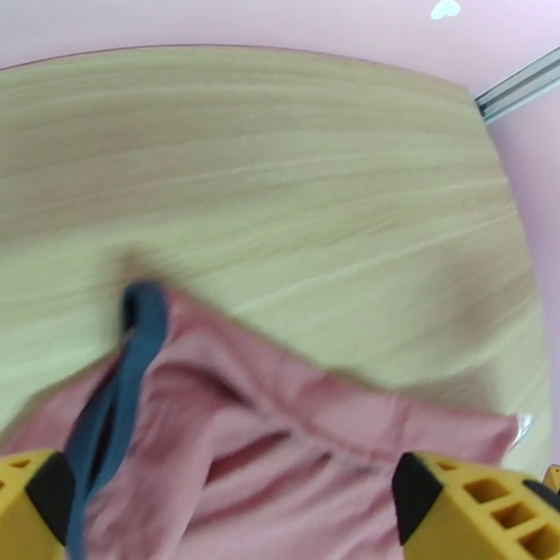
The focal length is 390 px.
Lateral shift needed to align the end effector with the pink cloth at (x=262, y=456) in millimetres?
19 millimetres to the right

lateral delta fingertips to the navy-edged strap
Give it in millimetres.
74 millimetres to the left

How far in the gripper's pointing direction does the pink cloth lie beyond the fingertips in millimetres?
96 millimetres

After a 100 millimetres push forward along its pointing axis, is the end effector still shy of the navy-edged strap? Answer yes or no.
No

